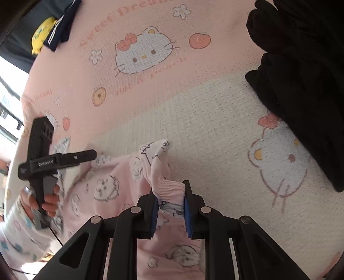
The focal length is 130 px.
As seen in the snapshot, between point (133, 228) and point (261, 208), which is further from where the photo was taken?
point (261, 208)

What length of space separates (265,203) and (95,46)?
56.6 cm

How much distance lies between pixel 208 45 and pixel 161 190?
0.361 m

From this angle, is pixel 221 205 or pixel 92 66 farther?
pixel 92 66

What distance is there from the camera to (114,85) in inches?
13.60

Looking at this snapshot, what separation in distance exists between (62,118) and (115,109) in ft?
1.183

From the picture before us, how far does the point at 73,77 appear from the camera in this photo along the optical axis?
34.3 cm

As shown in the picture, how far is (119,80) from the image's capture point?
33.9cm

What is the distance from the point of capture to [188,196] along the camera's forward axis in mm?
94

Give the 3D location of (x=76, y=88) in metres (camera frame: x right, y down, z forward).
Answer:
(-0.360, -0.217, 0.370)

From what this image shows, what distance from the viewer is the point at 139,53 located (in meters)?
0.311

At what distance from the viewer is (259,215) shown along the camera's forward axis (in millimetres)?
117

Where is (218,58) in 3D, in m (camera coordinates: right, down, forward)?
(0.106, -0.192, 0.233)

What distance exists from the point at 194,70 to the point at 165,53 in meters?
0.132

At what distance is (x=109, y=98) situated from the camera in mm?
350

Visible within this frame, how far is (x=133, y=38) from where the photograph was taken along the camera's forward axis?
28.5cm

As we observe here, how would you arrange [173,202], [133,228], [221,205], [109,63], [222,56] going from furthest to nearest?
[109,63] > [222,56] > [221,205] > [173,202] > [133,228]
